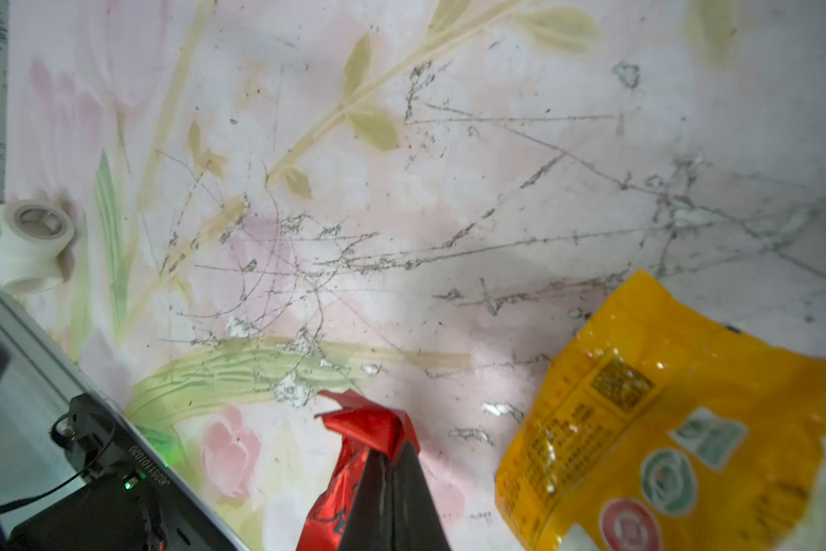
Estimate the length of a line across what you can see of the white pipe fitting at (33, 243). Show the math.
True size ≈ 6.8 cm
Opposite edges: (22, 200), (45, 290)
Size in pixels = √((45 − 22)² + (290 − 200)²) = 93 px
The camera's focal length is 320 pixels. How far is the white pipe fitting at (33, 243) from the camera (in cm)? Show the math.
Depth = focal length × true size / size in pixels = 320 × 6.8 / 93 = 23.4 cm
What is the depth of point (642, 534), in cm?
8.0
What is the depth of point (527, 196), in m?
0.126
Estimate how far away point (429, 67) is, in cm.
13.5
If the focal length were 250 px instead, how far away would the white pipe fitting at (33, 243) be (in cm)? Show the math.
Depth = focal length × true size / size in pixels = 250 × 6.8 / 93 = 18.3 cm
